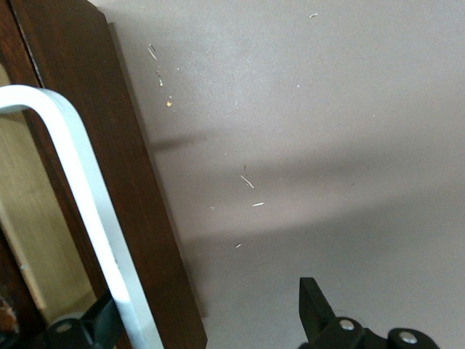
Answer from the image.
Please give the three-axis offset from the jaws to the small white scrap seen at (x=150, y=47). No need to be exact. Answer in a sentence.
Answer: For the tool tip to get to the small white scrap seen at (x=150, y=47), move it 6 cm to the left, 17 cm up and 10 cm forward.
